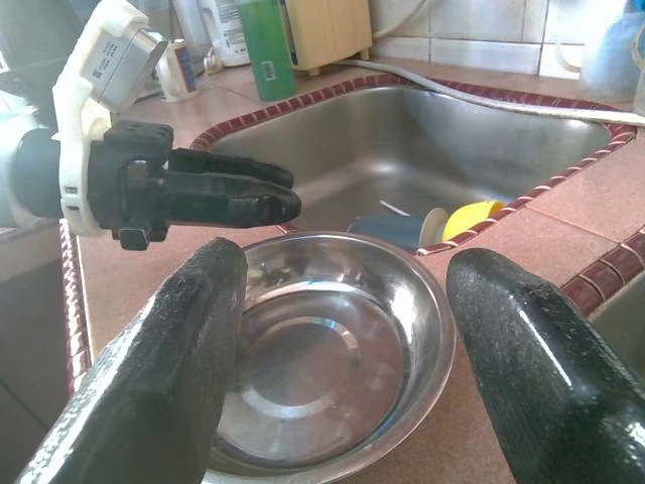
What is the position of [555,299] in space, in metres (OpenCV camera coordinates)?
(0.040, 0.011, 0.069)

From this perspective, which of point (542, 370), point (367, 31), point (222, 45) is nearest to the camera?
point (542, 370)

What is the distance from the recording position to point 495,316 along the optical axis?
0.08 m

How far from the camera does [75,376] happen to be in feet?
0.72

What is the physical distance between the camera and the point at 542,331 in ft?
0.21

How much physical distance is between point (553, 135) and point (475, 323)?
41.7cm

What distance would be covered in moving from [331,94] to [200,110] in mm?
215

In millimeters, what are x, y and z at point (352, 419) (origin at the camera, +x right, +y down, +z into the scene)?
(14, 78, 172)

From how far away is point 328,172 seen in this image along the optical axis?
66.4cm

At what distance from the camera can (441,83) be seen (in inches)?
21.70

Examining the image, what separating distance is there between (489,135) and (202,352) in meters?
0.51

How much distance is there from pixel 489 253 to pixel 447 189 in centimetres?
52.5

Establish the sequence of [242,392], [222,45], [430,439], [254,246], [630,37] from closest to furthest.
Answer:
[430,439]
[242,392]
[254,246]
[630,37]
[222,45]

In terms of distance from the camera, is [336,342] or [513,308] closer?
[513,308]

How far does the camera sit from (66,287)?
0.970ft

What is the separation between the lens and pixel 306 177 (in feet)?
2.12

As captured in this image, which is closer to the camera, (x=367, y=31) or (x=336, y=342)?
(x=336, y=342)

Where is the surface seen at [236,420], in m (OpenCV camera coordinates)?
(-0.038, 0.083, 0.181)

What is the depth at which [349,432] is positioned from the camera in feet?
0.55

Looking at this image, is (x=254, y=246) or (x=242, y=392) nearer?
(x=242, y=392)

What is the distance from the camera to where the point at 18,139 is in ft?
0.71

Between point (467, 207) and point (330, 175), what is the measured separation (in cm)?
30.3

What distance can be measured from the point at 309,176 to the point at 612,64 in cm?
40.5
